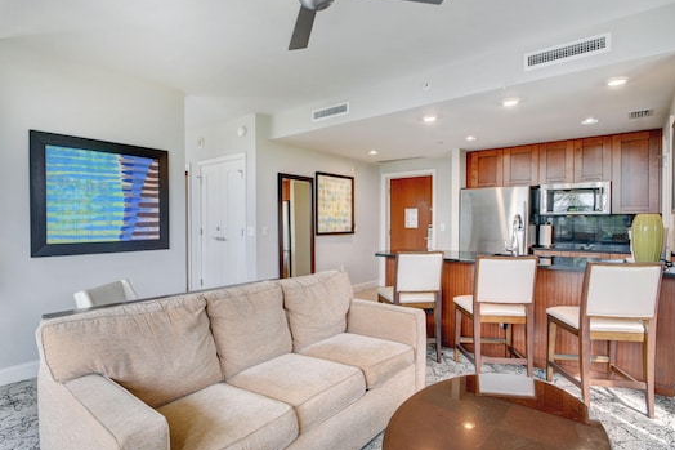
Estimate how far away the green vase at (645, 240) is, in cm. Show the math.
Opposite edges: (647, 213), (647, 262)
True size ≈ 34.4 cm
Apparent size = 262 - 213 = 49 px
Focal length ≈ 380 px
Distance from the camera = focal length × true size / apparent size = 380 × 34.4 / 49 = 266.8 cm
